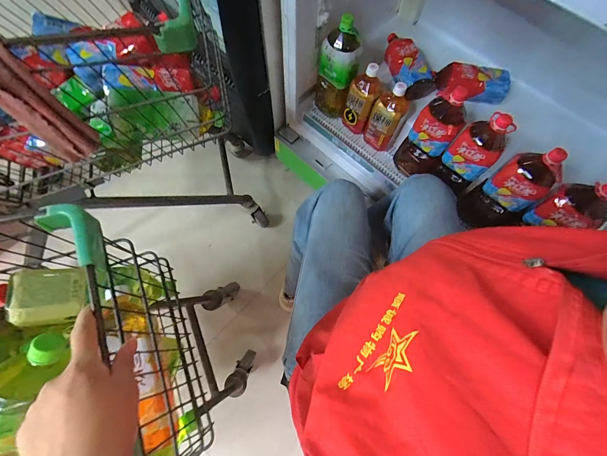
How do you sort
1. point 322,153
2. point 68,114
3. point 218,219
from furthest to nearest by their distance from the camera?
point 218,219
point 322,153
point 68,114

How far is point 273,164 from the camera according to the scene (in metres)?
1.24

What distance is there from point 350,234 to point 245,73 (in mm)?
577

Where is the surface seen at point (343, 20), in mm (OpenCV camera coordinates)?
(99, -517, 721)

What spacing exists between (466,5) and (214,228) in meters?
1.07

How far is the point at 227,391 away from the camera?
810 mm

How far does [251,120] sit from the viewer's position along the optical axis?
1024mm

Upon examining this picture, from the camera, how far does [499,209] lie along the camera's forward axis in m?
0.75

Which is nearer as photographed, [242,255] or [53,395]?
[53,395]

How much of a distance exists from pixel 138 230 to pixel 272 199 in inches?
19.96

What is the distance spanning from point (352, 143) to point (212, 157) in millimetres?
585

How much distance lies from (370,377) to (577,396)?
124 millimetres

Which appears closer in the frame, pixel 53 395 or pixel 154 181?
pixel 53 395

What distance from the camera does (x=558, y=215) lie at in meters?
0.65

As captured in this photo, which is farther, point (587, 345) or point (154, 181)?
point (154, 181)

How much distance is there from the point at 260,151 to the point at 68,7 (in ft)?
2.18

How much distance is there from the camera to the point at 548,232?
25.1 cm

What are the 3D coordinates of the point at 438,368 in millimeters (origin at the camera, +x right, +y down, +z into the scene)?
(83, 86, 174)

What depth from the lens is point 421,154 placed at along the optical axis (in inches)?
32.01

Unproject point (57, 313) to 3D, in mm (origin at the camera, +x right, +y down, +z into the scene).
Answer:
(-354, 123, 412)

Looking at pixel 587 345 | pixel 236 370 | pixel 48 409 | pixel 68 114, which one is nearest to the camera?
pixel 587 345

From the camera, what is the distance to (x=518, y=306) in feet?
0.61

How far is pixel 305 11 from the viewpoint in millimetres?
736
